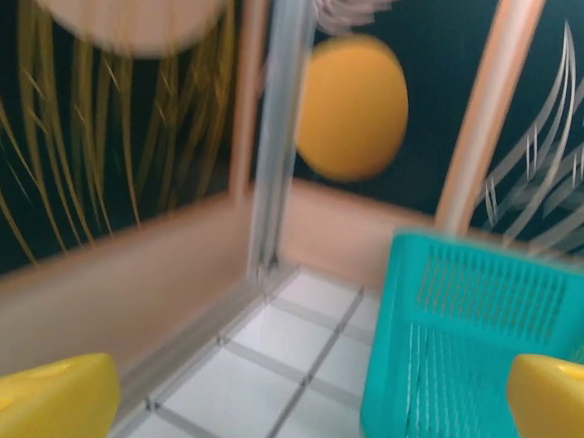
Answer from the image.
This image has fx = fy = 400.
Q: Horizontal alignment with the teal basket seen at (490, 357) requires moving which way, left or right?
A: right
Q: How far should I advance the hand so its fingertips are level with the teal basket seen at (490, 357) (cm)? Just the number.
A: 27.6
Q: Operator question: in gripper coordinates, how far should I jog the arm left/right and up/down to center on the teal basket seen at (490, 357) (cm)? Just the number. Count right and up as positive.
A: (20.9, -26.5)
